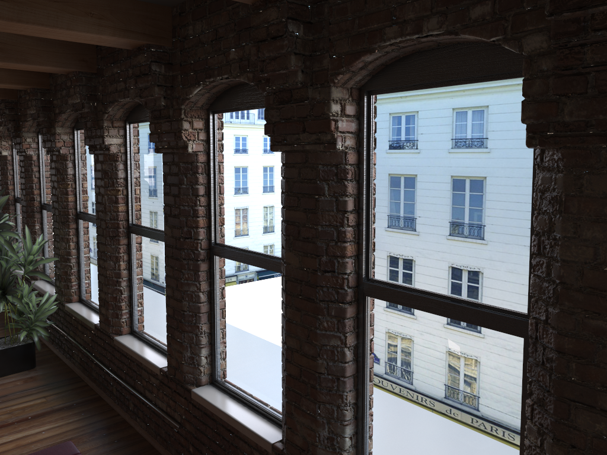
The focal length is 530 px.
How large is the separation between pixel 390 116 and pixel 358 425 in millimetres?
1598

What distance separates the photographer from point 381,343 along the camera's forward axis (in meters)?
2.61

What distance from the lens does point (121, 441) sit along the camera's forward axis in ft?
14.4

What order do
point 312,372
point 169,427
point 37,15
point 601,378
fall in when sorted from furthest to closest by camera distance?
point 169,427, point 37,15, point 312,372, point 601,378

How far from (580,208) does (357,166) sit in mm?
1152

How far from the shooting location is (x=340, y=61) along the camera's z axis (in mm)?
2419

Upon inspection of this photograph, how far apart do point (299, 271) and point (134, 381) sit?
8.55 ft

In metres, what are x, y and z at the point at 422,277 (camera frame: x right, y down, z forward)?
(0.55, 0.34, 2.43)

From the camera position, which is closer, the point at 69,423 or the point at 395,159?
the point at 395,159

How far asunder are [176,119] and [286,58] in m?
1.42

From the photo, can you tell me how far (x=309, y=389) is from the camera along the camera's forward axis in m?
2.80

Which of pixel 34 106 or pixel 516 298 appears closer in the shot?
pixel 516 298

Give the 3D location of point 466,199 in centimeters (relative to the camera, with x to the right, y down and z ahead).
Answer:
(69, -2, 223)

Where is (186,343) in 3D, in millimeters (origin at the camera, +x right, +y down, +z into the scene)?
(-860, 1034, 3858)

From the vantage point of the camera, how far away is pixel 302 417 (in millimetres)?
2846

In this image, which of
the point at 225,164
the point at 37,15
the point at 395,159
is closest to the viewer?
the point at 395,159

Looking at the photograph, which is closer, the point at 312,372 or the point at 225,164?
the point at 312,372

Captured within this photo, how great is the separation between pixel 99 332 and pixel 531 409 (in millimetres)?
4379

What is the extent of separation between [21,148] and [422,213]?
6293 millimetres

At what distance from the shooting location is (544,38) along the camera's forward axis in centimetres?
171

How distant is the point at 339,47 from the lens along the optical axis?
95.1 inches

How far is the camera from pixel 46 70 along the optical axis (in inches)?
182

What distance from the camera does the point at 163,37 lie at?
3590 millimetres
